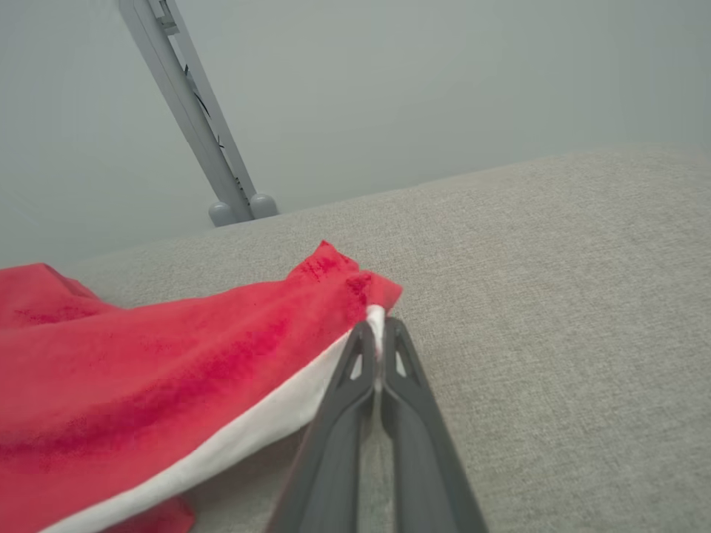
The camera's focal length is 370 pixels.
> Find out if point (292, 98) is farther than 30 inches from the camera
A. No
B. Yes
A. No
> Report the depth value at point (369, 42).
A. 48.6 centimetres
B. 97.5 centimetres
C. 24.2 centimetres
A. 48.6 centimetres
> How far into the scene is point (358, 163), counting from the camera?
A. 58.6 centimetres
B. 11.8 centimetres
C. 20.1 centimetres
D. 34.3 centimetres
A. 58.6 centimetres
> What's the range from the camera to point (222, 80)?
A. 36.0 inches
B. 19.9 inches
B. 19.9 inches
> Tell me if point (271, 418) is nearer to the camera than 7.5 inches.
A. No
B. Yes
B. Yes
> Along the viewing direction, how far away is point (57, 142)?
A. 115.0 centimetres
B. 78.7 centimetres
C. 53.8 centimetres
C. 53.8 centimetres
